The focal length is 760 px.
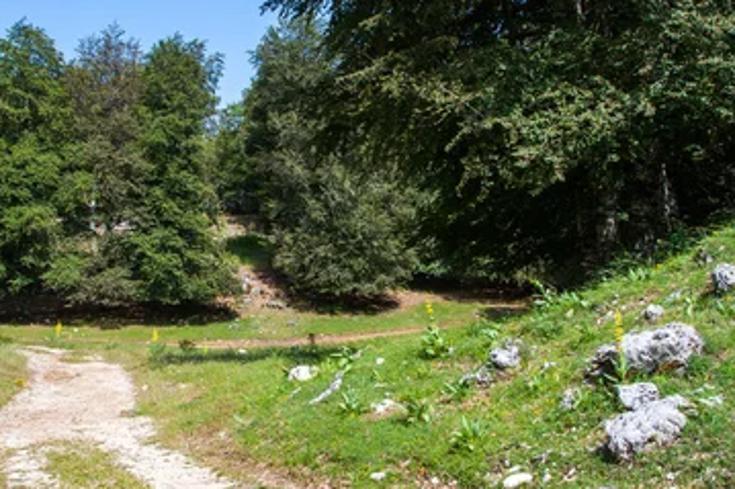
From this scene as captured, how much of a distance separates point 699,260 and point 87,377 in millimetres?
17489

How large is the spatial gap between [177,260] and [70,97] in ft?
62.7

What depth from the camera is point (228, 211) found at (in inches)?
2945

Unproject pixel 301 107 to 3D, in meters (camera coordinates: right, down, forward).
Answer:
(-1.53, -3.18, 17.77)

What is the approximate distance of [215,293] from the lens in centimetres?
4242

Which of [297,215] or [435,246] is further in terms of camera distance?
[297,215]

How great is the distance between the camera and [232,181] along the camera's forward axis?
65.7 m

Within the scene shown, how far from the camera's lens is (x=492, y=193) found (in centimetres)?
1726

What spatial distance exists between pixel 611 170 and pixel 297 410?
790 centimetres

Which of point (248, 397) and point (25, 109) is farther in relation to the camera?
point (25, 109)

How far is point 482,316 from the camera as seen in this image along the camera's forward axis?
15.9 m

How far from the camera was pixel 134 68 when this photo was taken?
5800 cm

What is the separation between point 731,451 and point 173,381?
47.1ft

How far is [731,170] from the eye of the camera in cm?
1656

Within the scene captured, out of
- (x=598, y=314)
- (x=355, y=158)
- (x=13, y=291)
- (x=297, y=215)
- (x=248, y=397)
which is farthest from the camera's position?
(x=297, y=215)

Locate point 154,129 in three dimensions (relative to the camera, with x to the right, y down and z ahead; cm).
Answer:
(-1232, -661, 4397)

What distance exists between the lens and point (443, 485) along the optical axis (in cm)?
801

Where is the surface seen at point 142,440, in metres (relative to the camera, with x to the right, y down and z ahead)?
(-3.85, 3.36, 12.81)

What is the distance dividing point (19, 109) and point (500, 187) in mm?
37267

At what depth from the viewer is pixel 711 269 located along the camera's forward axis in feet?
35.7

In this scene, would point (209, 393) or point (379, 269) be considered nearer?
point (209, 393)

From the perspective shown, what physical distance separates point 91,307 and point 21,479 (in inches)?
1449

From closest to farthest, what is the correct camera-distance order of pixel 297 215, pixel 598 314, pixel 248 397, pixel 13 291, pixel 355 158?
pixel 598 314 < pixel 248 397 < pixel 355 158 < pixel 13 291 < pixel 297 215
